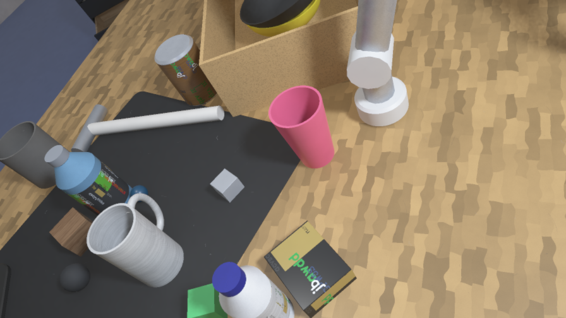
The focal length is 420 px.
Please report the distance between the lens and the box near (309, 269). Report lengths in metres. No need to be exact. Answer in JSON.
=> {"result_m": 0.48}
In this picture, how far from the camera is the can near (184, 69), in metres? No need to be exact. Answer in JSON.
=> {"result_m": 0.70}
How far off is the point at (272, 107) from whoever took this picture, in metres? No need to be exact. Answer in JSON.
=> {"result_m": 0.55}
The mug near (30, 154): more than 2 m from the lens or not? Answer in JSON.
=> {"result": false}
Tell which is farther away: the point at (309, 160) or the point at (281, 276). Answer in JSON.
=> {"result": "point at (309, 160)"}
By how much does the camera's distance to the point at (148, 179) exceed its distance to the point at (529, 45), in metres? No need to be exact. Answer in JSON.
=> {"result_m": 0.11}
How far is the point at (525, 185) from where the picture was taken, in metres? No need to be exact. Answer in JSON.
=> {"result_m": 0.48}
